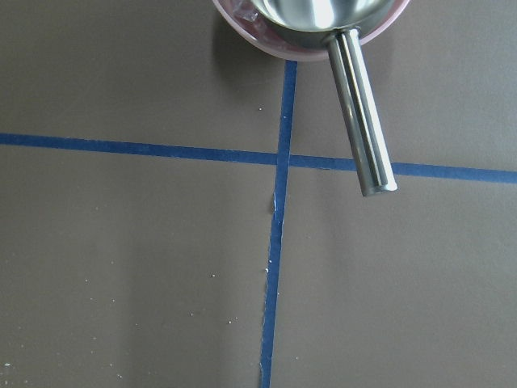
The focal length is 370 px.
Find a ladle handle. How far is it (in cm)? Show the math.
Position in the image: (350, 76)
Edge pixels: (339, 31), (380, 191)
Span in pixels = √((380 - 339)² + (191 - 31)²) = 165 px
True span ≈ 9.5 cm
Distance from the camera = focal length × true span / span in pixels = 370 × 9.5 / 165 = 21.3 cm
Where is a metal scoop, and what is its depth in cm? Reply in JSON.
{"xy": [333, 24], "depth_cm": 22.5}
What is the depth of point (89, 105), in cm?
32.3
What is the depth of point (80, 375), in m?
0.332
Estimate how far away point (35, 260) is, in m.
0.331
